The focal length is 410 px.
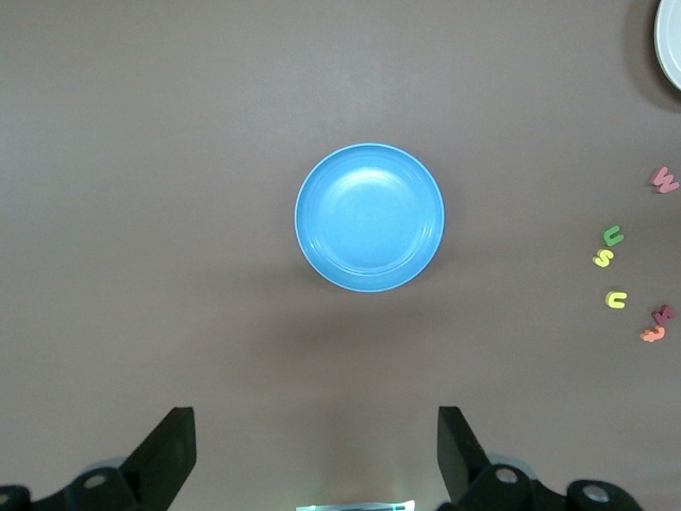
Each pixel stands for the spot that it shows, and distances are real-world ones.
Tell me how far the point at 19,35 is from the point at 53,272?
31.1cm

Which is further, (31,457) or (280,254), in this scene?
(31,457)

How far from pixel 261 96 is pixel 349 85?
4.57 inches

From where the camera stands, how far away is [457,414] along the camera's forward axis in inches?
5.52

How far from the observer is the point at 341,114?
1.775ft

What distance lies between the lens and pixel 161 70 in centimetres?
53.2

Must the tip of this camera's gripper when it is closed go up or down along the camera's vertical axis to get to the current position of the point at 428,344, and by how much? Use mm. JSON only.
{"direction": "down", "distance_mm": 62}

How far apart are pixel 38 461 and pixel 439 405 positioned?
2.118 ft

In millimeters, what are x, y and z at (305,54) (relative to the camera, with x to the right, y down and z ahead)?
(-49, -263, 526)

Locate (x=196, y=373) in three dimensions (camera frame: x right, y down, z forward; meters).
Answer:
(-0.223, 0.171, 0.622)

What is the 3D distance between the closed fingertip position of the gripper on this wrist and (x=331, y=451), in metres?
0.539

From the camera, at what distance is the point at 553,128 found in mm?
541

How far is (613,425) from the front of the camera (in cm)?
63.1

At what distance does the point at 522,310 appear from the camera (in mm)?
594

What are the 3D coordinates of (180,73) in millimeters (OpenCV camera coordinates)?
(-213, -242, 533)

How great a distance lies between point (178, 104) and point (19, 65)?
8.22 inches

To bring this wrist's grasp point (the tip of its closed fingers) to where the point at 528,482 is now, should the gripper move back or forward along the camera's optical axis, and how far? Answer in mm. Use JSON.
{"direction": "back", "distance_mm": 62}

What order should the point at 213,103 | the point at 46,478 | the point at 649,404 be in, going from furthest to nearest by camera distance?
the point at 46,478, the point at 649,404, the point at 213,103

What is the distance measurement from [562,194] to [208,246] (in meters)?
0.495

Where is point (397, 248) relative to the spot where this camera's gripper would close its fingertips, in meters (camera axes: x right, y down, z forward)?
(0.084, -0.078, 0.406)

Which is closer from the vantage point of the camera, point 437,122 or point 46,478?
point 437,122

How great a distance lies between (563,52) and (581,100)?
2.56 inches

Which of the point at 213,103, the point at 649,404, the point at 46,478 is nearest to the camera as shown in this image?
the point at 213,103

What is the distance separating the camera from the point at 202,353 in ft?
2.019

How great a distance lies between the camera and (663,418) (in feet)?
2.059

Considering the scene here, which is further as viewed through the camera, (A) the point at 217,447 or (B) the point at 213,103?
(A) the point at 217,447

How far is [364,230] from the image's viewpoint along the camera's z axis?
56.7cm
